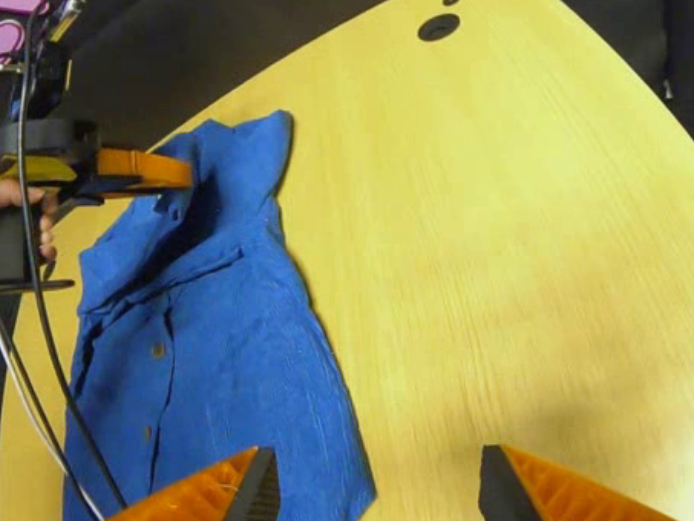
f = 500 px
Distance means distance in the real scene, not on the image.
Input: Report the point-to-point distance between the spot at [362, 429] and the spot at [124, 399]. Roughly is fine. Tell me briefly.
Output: Looks like 32 centimeters.
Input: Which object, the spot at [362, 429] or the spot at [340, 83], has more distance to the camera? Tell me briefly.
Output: The spot at [340, 83] is deeper.
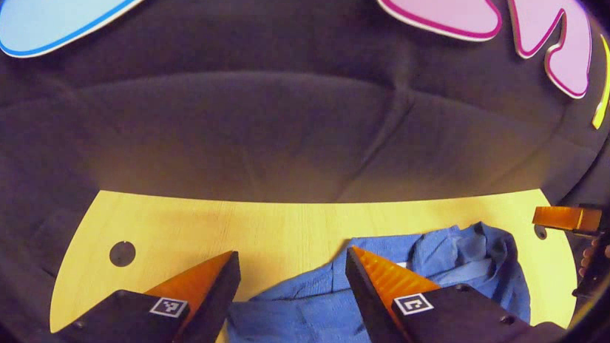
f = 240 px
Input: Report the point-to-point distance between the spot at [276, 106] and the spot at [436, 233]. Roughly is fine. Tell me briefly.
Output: Looks like 33 centimeters.
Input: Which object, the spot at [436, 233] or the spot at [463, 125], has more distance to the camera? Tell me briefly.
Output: The spot at [436, 233] is deeper.
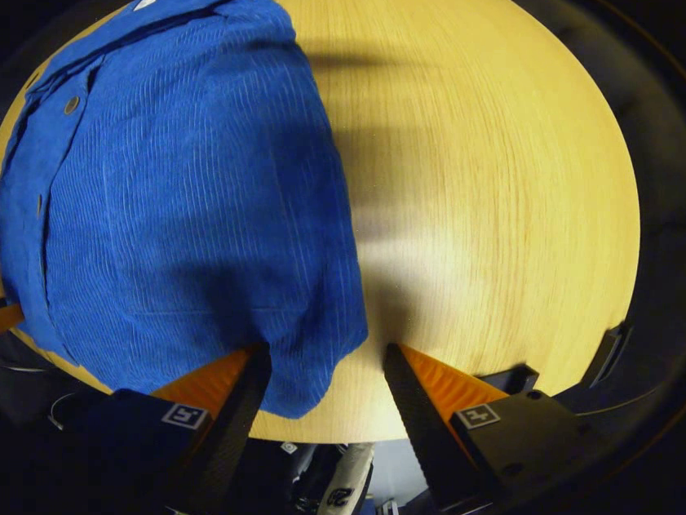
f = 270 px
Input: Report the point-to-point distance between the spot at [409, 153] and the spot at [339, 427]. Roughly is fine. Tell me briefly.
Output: Looks like 20 centimeters.
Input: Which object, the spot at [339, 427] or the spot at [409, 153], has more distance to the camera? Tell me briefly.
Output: The spot at [339, 427] is deeper.
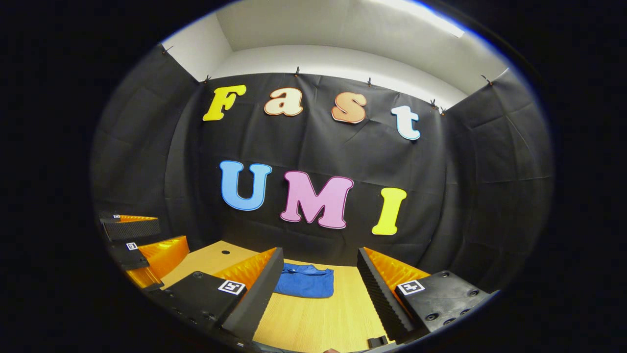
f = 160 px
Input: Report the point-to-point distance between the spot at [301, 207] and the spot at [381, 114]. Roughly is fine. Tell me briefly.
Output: Looks like 75 centimeters.
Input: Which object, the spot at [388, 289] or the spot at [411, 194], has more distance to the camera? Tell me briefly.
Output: The spot at [411, 194] is deeper.
